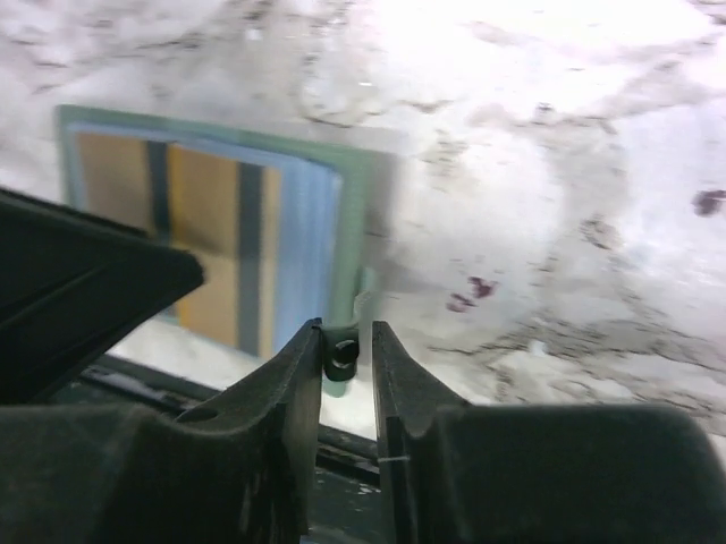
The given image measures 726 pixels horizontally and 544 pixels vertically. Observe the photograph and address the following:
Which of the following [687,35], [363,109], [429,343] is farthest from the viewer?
[429,343]

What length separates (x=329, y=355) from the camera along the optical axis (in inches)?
5.70

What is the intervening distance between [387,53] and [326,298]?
3.68 inches

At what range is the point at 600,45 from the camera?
0.14 metres

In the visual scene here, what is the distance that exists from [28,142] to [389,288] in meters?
0.20

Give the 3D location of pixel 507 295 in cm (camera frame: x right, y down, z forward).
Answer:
(5.5, 0.8, 17.4)

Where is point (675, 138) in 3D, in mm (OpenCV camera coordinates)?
(98, -43, 139)

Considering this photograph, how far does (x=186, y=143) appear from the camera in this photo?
180mm

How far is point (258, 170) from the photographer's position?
0.16m

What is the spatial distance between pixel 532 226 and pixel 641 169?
0.04 meters

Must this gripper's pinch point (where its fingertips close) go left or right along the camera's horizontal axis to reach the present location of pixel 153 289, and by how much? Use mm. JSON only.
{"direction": "left", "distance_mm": 69}

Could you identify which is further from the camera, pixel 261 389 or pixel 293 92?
pixel 293 92

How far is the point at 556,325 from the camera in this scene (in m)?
0.17

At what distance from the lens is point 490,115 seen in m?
0.15

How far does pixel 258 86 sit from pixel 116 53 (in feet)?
0.23

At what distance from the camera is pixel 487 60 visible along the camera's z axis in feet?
0.49

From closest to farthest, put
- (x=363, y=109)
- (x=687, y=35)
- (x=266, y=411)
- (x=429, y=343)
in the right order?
(x=266, y=411), (x=687, y=35), (x=363, y=109), (x=429, y=343)

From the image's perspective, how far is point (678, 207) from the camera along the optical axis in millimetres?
146

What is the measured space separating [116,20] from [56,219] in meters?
0.11

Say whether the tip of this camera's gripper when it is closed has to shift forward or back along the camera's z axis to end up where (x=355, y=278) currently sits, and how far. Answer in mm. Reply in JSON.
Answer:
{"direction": "forward", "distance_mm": 25}

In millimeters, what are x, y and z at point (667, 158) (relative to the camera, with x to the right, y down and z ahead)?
(97, -38, 142)

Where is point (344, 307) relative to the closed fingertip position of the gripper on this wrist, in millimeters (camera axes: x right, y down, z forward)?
(-3, -6, 30)

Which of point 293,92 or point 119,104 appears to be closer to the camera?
point 293,92

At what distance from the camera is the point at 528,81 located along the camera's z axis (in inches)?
5.77

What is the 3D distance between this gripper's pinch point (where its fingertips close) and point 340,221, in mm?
42

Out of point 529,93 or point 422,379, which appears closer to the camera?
point 422,379
